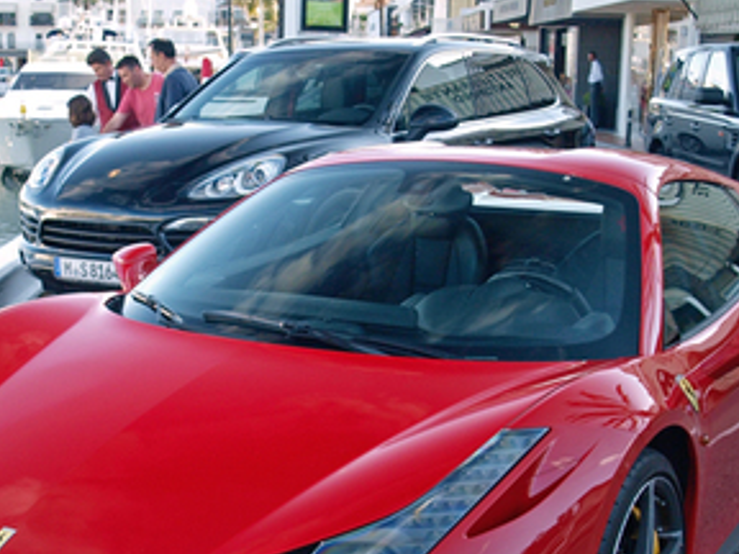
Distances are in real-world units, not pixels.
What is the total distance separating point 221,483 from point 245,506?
90mm

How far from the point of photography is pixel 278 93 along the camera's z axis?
779 centimetres

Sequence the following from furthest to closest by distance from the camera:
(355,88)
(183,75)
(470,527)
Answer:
1. (183,75)
2. (355,88)
3. (470,527)

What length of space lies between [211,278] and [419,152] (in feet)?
2.63

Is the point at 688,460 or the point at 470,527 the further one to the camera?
the point at 688,460

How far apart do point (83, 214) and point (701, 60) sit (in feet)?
27.0

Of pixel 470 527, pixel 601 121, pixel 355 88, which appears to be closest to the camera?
pixel 470 527

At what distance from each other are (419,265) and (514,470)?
3.45ft

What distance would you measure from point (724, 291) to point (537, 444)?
133 centimetres

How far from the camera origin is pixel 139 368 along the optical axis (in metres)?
2.85

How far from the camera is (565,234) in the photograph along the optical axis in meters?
3.34

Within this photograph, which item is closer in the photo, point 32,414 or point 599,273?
point 32,414

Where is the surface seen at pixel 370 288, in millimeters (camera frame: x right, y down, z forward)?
(1, 31, 3248)

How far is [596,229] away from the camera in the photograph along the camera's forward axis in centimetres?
332

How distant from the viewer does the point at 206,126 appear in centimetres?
729

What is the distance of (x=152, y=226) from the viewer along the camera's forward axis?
21.1ft

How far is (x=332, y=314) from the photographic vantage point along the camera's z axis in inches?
123

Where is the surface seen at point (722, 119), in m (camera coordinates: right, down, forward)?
(3.38, -1.52, 11.85)

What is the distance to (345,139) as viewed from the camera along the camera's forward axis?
7.17 meters

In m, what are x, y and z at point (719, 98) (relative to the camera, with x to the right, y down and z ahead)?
(3.28, -1.68, 11.60)

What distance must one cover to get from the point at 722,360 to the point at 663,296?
0.25m

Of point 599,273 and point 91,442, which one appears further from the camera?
point 599,273

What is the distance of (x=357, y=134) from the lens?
7242 millimetres
